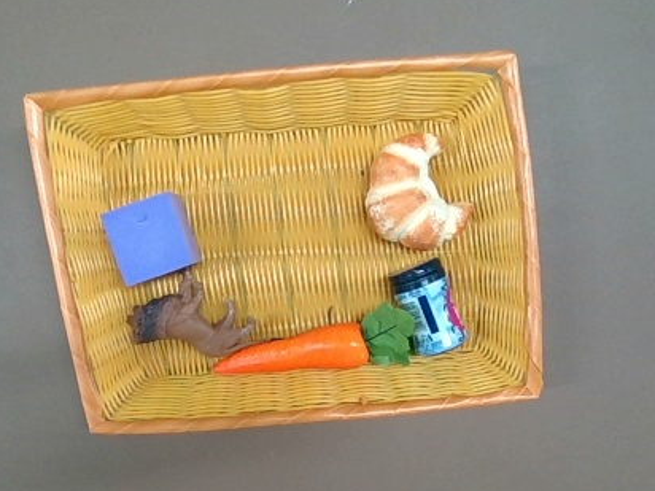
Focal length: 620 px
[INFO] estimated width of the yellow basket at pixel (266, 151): 284 millimeters
